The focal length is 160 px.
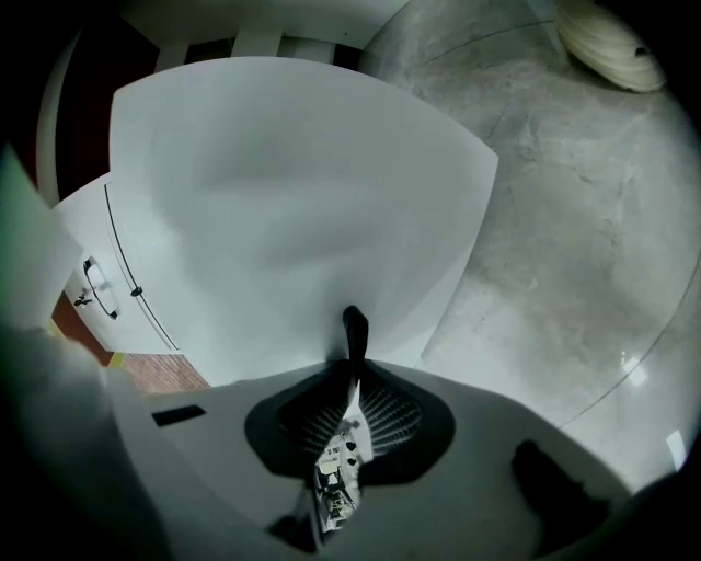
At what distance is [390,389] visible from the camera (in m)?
0.070

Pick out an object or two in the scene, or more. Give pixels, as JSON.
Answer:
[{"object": "shoe", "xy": [608, 44]}]

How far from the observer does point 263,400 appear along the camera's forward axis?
0.052 metres

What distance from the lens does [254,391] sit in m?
0.057

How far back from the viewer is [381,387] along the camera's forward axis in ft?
0.253

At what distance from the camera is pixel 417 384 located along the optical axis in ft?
0.228

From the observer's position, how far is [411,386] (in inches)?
2.66

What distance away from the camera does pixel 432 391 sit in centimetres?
6.2
